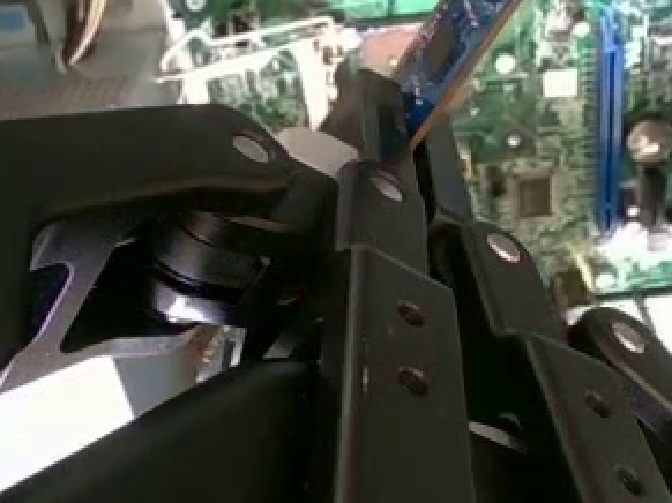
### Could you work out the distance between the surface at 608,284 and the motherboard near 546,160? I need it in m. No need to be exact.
0.08 metres

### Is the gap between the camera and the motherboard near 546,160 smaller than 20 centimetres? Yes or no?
No

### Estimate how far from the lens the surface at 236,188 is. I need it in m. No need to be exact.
0.11 metres

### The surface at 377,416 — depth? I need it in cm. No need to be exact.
8 centimetres

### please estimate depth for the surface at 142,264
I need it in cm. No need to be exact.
11 centimetres

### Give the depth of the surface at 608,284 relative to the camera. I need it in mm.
422 millimetres

